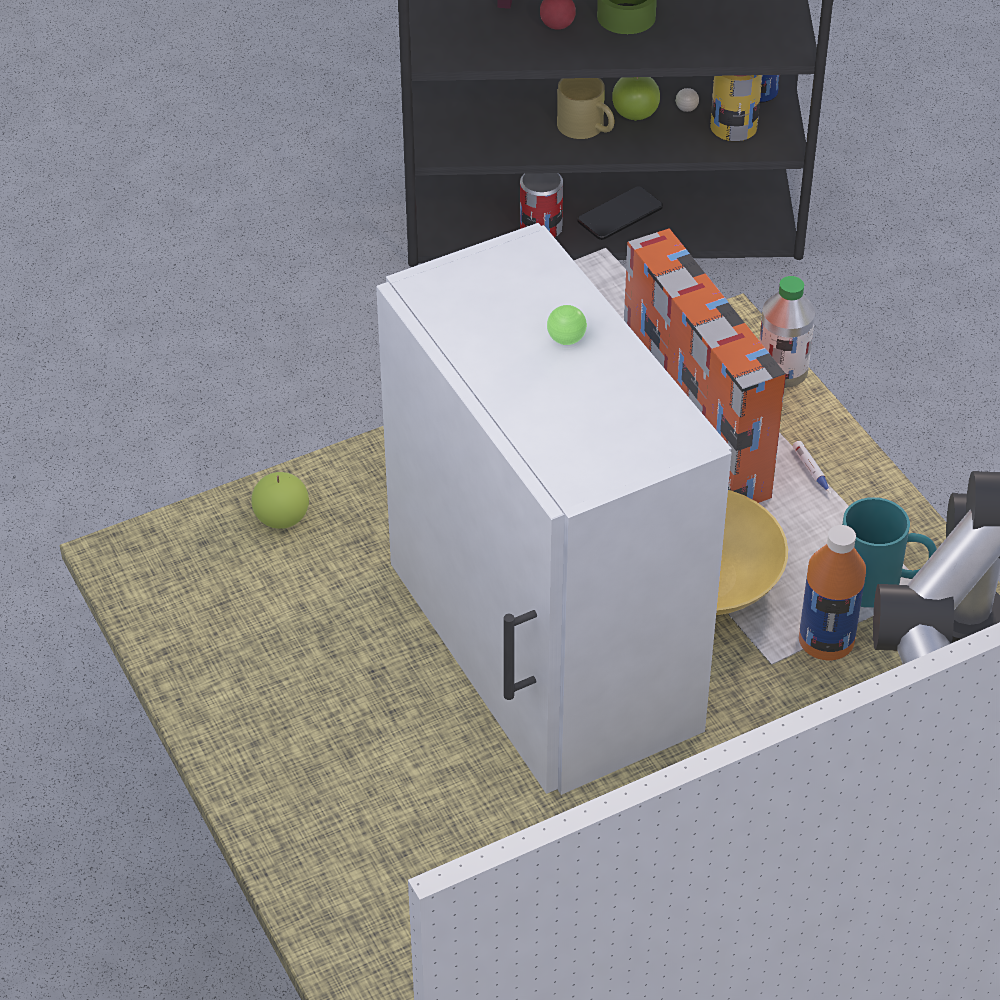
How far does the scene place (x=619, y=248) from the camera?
13.965 ft

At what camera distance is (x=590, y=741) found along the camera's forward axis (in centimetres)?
259.3

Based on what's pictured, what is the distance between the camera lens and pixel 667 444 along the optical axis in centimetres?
238.2

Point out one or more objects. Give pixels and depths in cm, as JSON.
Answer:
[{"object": "bottle", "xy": [832, 597], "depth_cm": 268.2}]

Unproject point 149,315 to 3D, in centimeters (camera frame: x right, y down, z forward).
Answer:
(-59.6, -31.4, 416.7)

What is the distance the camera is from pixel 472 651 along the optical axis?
2.691 metres

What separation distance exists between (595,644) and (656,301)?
58.6cm

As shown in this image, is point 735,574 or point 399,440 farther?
point 735,574

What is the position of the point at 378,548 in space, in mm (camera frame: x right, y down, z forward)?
(-143, 57, 2880)

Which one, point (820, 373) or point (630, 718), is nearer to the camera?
point (630, 718)

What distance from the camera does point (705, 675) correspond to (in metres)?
2.618

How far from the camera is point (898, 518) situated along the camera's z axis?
109.69 inches

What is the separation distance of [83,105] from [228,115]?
0.900ft

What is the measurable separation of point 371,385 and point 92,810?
93.4 cm

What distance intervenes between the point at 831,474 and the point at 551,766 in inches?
23.20

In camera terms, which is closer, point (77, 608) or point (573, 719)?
point (573, 719)

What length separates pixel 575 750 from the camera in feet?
8.500

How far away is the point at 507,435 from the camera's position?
2391 mm
